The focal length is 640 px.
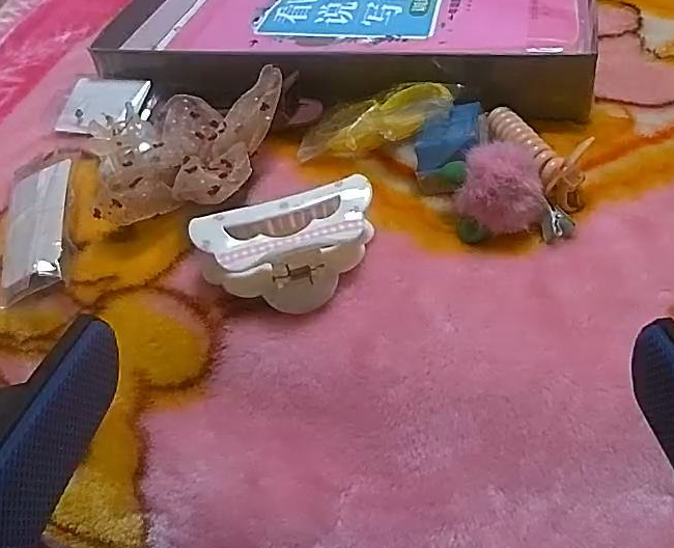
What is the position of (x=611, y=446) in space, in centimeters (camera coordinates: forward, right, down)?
(20.6, 9.5, 6.5)

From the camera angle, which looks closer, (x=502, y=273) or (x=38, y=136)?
(x=502, y=273)

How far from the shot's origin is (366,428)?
0.757 ft

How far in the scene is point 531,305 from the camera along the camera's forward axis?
24.1 centimetres

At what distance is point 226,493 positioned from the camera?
236 mm

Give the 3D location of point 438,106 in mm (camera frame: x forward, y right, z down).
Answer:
(285, 47, -77)

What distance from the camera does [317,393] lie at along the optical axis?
24.0 cm

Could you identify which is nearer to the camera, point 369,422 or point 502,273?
point 369,422

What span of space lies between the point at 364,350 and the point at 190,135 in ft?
0.481

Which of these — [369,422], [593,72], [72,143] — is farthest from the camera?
[72,143]

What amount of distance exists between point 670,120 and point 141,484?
0.311 meters

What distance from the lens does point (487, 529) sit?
0.688ft

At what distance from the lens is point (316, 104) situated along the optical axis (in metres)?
0.329

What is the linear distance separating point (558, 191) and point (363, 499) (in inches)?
5.98

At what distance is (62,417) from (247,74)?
271mm

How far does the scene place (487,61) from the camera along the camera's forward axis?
293 millimetres

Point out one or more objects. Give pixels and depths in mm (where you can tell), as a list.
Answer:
- beige bow [195, 146]: 305 mm
- shallow dark box [340, 72]: 317 mm
- pink pompom tie [501, 188]
- clear packet [36, 229]
- yellow bag [382, 110]: 301 mm

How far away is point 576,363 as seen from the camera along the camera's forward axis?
0.224 m
